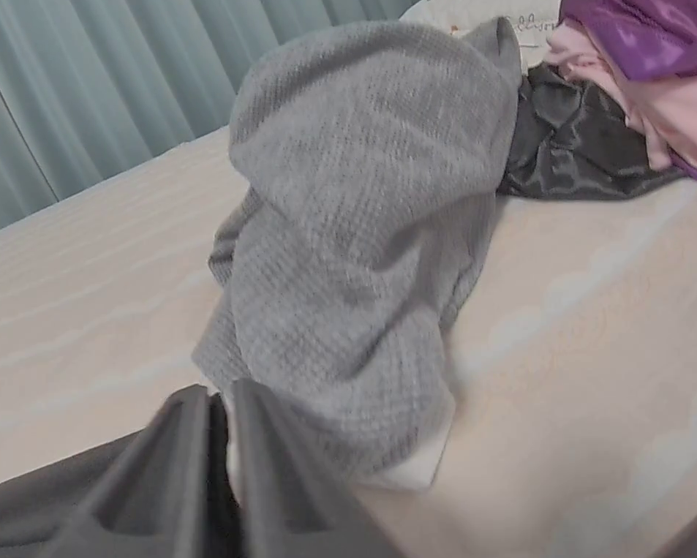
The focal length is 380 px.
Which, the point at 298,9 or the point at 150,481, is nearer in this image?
the point at 150,481

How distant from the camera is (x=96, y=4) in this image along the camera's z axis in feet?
2.697

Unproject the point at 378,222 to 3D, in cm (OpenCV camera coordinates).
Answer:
(1.0, -1.8, 12.9)

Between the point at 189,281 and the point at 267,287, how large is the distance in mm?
159

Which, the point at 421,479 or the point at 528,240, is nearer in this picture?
the point at 421,479

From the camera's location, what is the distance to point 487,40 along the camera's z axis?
253 millimetres

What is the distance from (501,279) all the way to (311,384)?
0.381 ft

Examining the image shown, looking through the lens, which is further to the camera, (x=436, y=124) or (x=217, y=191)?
(x=217, y=191)

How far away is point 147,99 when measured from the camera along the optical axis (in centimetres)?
104.3

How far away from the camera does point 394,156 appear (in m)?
0.151

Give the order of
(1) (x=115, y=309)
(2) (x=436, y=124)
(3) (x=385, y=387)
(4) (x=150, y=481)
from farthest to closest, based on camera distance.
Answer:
(1) (x=115, y=309)
(2) (x=436, y=124)
(3) (x=385, y=387)
(4) (x=150, y=481)

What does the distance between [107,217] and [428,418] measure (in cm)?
56.3

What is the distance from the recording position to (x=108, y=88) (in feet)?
3.211

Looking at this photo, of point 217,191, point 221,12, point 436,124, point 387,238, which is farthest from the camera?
point 221,12

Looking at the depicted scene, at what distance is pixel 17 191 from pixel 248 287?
1.523 metres

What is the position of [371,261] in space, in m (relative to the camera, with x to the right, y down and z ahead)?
(0.007, -0.005, 0.121)

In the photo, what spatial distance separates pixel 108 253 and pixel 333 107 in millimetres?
330

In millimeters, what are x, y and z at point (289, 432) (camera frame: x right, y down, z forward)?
(-11, 32, 78)

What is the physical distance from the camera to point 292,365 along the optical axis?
0.368ft

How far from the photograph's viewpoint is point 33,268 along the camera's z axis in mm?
403

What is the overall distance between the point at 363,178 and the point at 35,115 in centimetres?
143.4

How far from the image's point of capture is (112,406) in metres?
0.171

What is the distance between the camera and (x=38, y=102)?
908 mm
